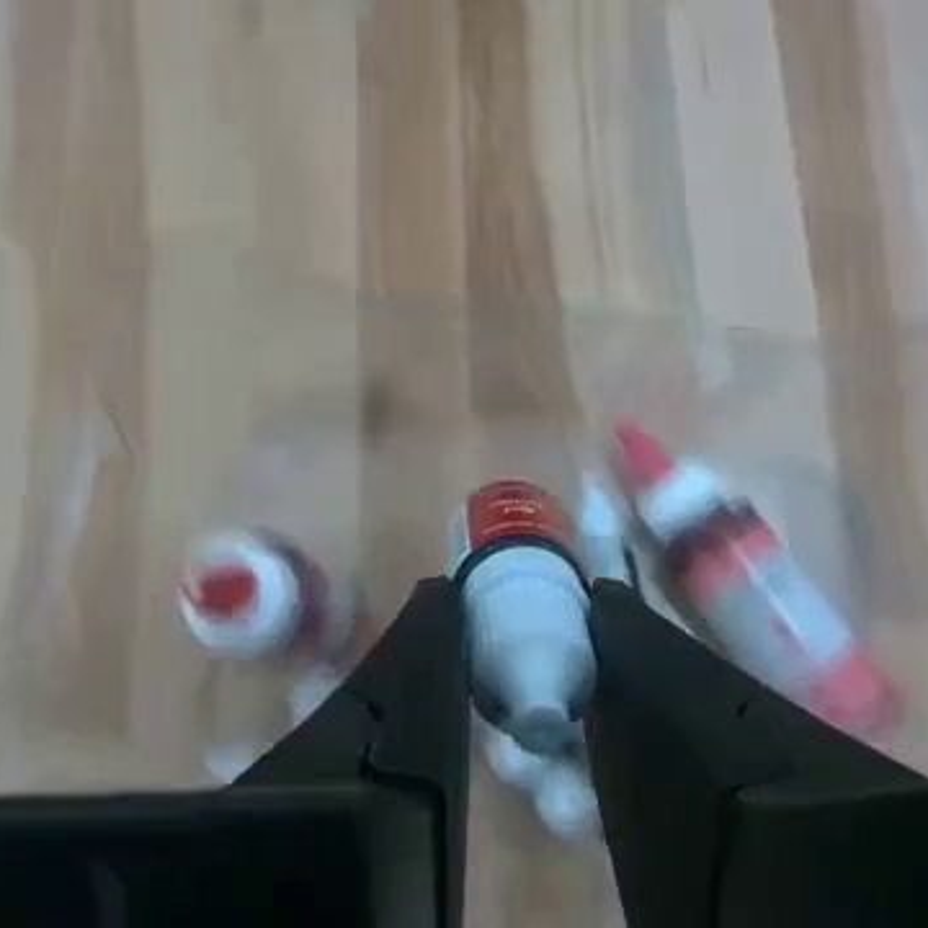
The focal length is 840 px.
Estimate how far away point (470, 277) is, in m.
0.332
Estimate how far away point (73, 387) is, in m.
0.336
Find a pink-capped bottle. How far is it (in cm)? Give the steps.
Pixel: (779, 627)
Edge pixels: (704, 615), (785, 551)
Size in the image = √((785 − 704)² + (615 − 551)²) = 103 px
Real size ≈ 3.3 cm
Depth = focal length × real size / size in the image = 840 × 3.3 / 103 = 26.9 cm
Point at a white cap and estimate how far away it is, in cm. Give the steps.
Pixel: (241, 583)
Edge pixels: (239, 532), (239, 658)
Size in the image = 658 − 532 = 126 px
Real size ≈ 3.2 cm
Depth = focal length × real size / size in the image = 840 × 3.2 / 126 = 21.3 cm
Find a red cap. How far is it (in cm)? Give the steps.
Pixel: (648, 462)
Edge pixels: (614, 429), (658, 480)
Size in the image = √((658 − 614)² + (480 − 429)²) = 67 px
Real size ≈ 2.4 cm
Depth = focal length × real size / size in the image = 840 × 2.4 / 67 = 30.1 cm
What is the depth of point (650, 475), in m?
0.281
